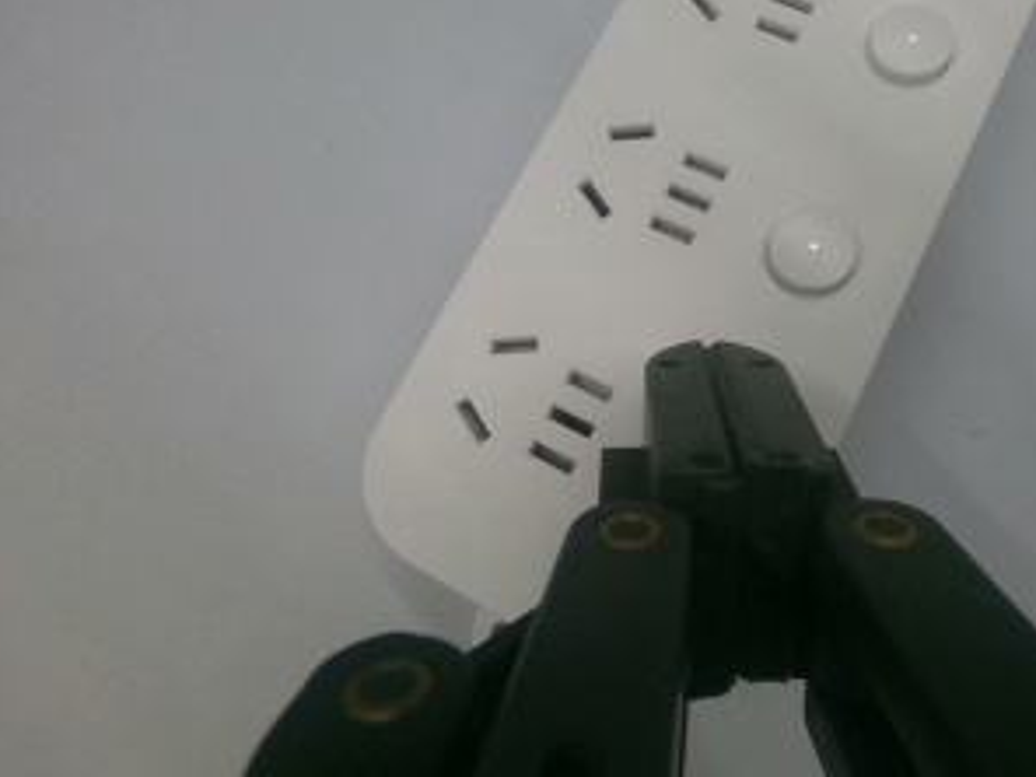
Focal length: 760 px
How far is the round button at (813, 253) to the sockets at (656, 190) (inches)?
1.1 inches.
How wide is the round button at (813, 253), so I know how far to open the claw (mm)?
14 millimeters.
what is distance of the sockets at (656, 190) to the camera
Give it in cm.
12.8 centimeters.
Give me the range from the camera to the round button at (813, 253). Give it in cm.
12.3 centimeters.
